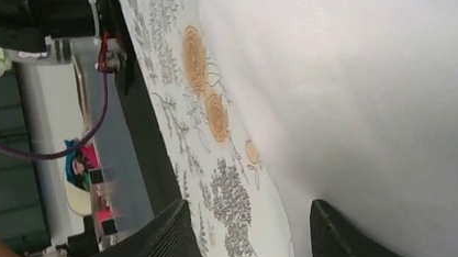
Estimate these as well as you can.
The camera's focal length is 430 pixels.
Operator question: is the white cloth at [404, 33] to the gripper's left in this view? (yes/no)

no

